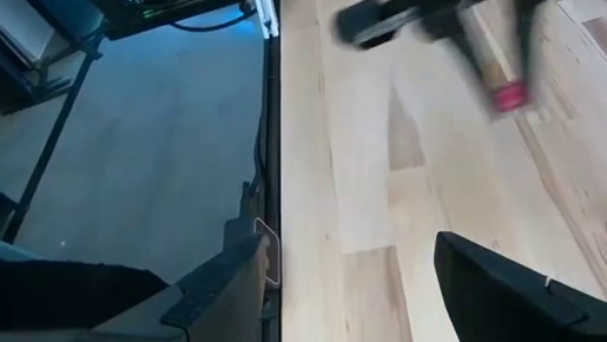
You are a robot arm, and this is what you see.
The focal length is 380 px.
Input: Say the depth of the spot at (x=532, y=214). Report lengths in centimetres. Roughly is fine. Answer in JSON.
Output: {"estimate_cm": 28}
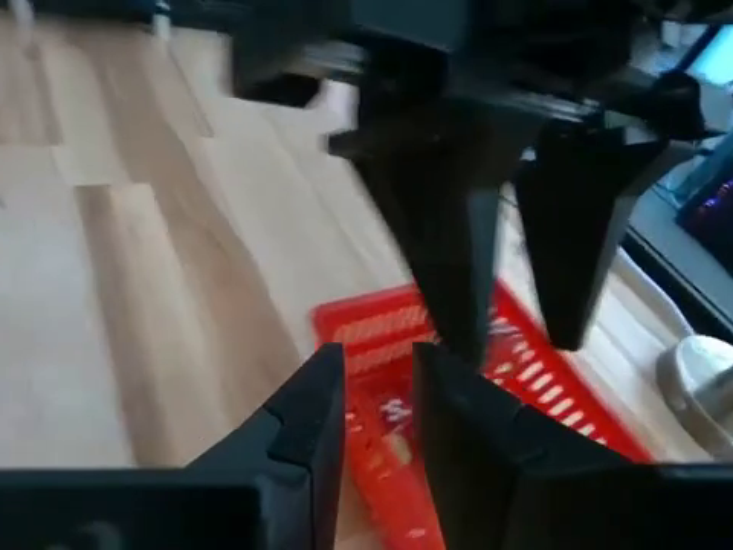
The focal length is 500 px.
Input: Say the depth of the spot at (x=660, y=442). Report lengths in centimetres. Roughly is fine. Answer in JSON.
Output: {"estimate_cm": 30}
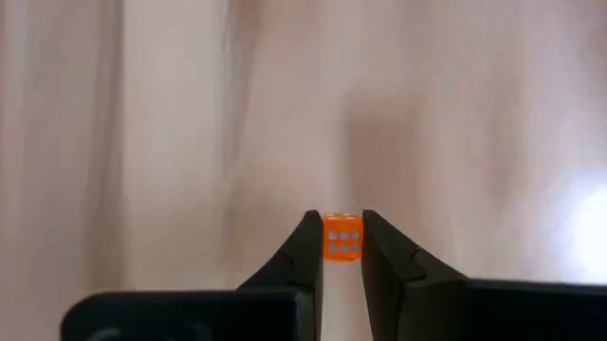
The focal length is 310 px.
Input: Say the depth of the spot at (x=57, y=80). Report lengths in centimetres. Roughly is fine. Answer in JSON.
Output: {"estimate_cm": 12}
